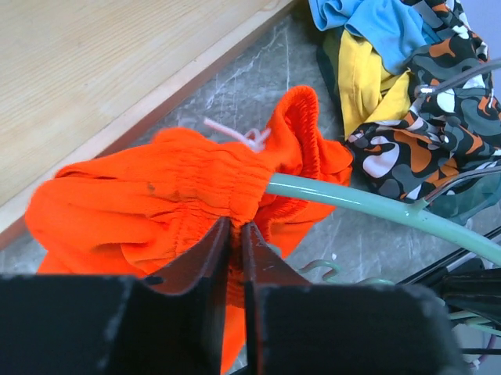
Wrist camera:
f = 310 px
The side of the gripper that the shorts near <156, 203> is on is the left.
